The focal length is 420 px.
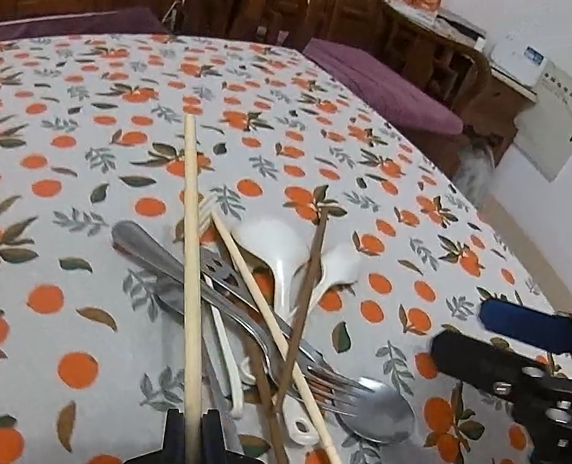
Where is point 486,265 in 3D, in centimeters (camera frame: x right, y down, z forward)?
(21.0, 2.5, 40.5)

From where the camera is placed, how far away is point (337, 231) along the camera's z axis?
34.2cm

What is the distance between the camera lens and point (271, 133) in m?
0.437

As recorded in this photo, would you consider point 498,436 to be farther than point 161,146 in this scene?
No

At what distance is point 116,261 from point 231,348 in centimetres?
8.8

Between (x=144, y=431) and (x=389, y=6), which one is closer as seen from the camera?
(x=144, y=431)

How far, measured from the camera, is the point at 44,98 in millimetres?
366

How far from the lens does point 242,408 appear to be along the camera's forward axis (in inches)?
7.71

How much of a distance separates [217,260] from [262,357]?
0.226ft

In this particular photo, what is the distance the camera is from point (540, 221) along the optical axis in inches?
62.25

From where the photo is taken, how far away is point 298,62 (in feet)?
2.263

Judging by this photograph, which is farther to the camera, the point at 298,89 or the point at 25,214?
the point at 298,89

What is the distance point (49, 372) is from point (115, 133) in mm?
236

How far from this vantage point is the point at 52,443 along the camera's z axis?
149 millimetres

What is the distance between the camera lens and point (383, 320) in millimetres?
285

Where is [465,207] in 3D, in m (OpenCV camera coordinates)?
(0.220, -0.037, 0.485)

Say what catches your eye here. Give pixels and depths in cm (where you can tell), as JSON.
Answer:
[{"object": "orange-patterned tablecloth", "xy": [29, 174], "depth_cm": 27.4}, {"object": "pale wooden chopstick", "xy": [191, 277]}]

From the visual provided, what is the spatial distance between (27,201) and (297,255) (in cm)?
18.9
